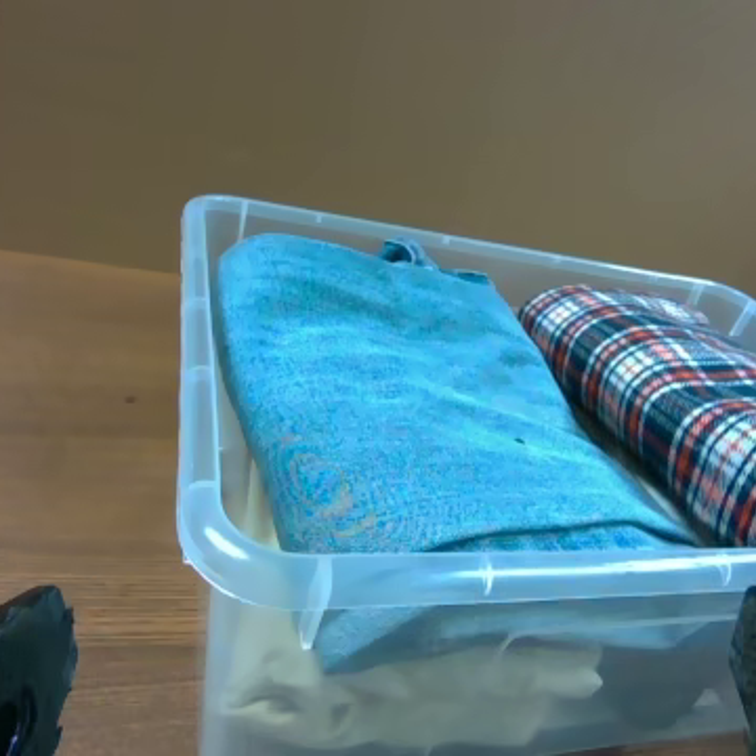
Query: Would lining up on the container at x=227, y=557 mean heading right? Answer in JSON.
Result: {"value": false}
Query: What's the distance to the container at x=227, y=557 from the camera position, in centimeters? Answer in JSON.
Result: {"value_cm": 15.2}
